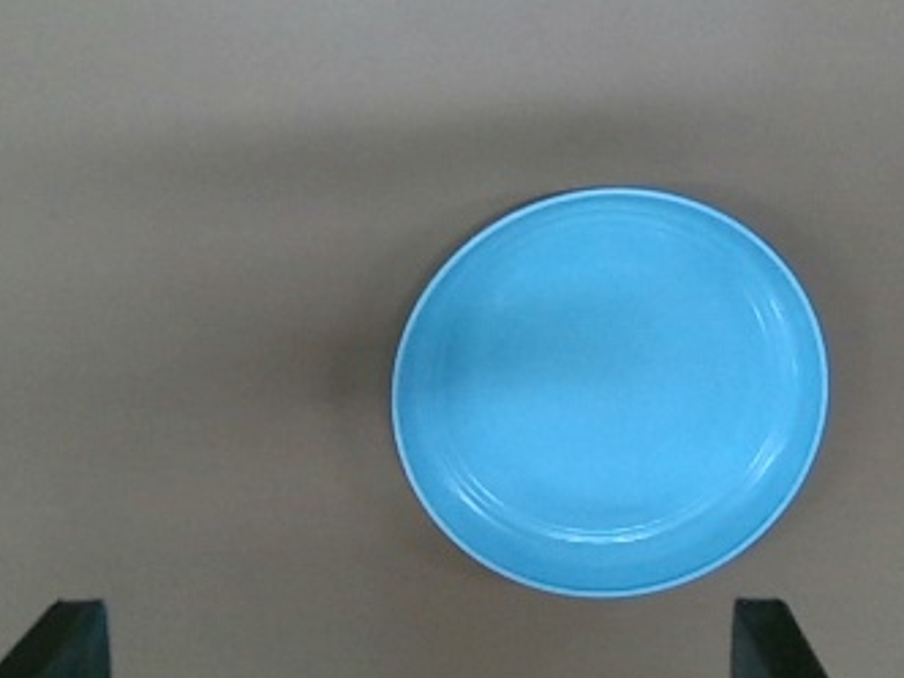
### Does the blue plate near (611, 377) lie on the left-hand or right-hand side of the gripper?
Right

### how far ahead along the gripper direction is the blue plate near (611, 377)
0.328 m

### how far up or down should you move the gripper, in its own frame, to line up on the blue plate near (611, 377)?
0.038 m down

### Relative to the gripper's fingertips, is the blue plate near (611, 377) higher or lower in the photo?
Higher

